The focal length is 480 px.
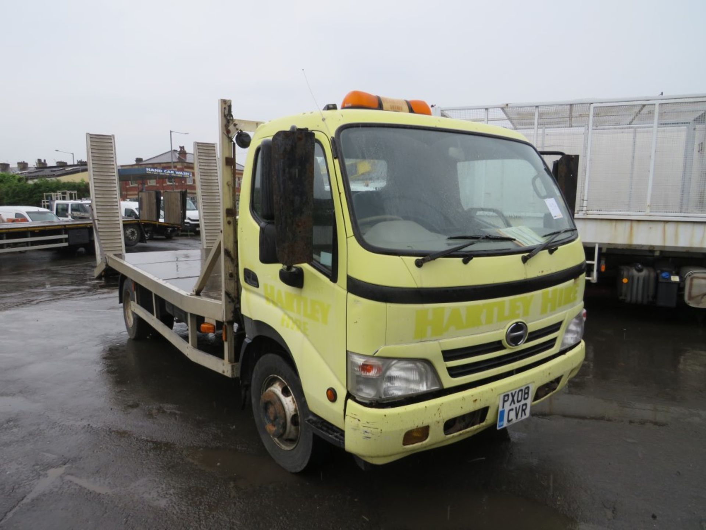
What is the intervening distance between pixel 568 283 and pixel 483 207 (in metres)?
0.69

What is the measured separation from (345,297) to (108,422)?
2.72 meters

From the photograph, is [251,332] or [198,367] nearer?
[251,332]

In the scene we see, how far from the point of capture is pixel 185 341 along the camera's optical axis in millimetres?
4219

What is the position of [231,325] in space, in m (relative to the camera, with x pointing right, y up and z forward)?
(-0.88, -0.43, 3.48)

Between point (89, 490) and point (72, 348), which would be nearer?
point (89, 490)

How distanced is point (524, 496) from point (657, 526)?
0.68 meters

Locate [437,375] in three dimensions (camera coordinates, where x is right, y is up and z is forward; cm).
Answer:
(41, -54, 235)

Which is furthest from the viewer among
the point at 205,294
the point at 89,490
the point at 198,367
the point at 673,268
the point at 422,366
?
the point at 673,268

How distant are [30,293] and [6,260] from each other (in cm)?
756

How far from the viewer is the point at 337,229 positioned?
2.41 m

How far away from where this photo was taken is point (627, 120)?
6488 mm

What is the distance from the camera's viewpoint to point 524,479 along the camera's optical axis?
118 inches

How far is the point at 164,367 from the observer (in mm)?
5184

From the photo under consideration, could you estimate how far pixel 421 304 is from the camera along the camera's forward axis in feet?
7.39

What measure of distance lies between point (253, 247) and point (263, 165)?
714 mm

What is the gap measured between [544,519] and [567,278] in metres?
1.36

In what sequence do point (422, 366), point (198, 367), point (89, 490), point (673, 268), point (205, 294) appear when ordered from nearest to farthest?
1. point (422, 366)
2. point (89, 490)
3. point (205, 294)
4. point (198, 367)
5. point (673, 268)

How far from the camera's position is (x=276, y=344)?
303 centimetres

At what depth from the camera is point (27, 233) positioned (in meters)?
14.1

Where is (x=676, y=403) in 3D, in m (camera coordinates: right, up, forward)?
(2.82, -1.21, 4.20)

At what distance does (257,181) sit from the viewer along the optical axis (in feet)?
10.5

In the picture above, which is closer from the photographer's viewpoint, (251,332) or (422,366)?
(422,366)
